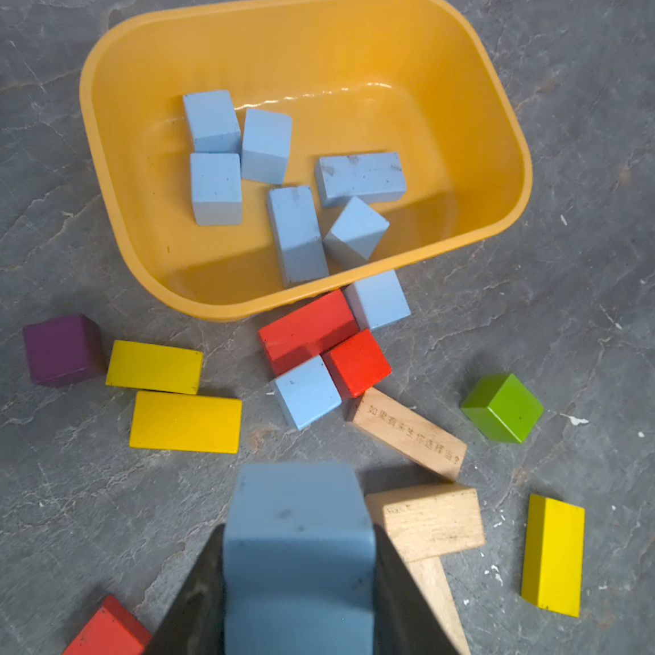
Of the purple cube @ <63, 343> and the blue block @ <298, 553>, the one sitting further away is the purple cube.
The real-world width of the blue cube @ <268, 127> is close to 3 centimetres.
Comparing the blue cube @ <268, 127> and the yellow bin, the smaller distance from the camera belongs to the blue cube.
